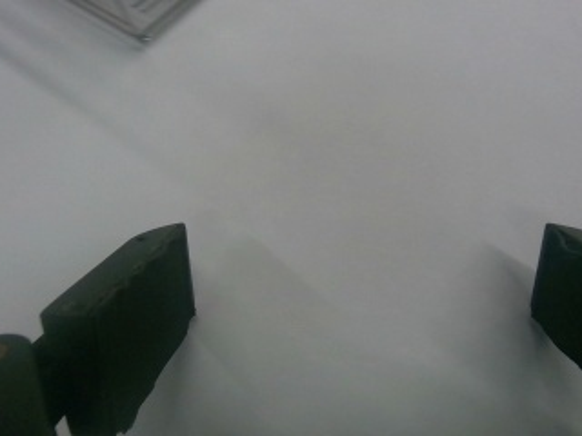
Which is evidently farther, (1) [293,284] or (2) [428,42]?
(2) [428,42]

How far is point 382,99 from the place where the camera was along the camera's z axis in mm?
126

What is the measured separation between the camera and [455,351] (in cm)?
9.4

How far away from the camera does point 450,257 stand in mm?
104

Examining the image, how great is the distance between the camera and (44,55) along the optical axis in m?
0.148

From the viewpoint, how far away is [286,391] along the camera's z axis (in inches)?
3.74

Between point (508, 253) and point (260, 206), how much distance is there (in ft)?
0.229

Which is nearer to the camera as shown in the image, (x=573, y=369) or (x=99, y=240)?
(x=573, y=369)

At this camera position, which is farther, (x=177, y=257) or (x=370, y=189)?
(x=370, y=189)

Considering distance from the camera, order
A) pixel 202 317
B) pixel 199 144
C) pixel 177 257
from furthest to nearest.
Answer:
pixel 199 144, pixel 202 317, pixel 177 257

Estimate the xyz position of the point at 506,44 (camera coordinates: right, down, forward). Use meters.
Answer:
(0.075, -0.061, 0.130)

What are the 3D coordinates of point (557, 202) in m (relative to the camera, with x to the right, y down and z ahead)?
(0.076, -0.004, 0.106)

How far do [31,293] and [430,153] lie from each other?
0.118m

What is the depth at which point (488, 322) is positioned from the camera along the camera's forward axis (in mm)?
96

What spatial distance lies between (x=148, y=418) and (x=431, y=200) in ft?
0.301

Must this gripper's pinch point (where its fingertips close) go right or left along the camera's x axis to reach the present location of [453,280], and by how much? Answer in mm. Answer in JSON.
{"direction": "right", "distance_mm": 24}

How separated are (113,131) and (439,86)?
10.6 centimetres

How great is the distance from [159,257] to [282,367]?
0.042m

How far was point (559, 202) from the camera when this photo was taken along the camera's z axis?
4.19 inches

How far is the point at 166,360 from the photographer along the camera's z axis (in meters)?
0.080

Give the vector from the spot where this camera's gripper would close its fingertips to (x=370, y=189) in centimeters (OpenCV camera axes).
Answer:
(0.4, -1.5, 0.3)

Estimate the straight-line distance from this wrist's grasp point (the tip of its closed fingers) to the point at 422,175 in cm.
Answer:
2.8

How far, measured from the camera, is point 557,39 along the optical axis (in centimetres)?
12.9

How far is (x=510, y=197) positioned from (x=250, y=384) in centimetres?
8.7

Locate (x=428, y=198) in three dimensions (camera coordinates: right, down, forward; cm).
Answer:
(4.0, -0.6, 11.1)

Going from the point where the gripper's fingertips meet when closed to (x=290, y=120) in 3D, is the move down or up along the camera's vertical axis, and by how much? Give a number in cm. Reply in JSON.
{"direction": "up", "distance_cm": 3.7}

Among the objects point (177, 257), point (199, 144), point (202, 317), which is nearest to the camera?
point (177, 257)
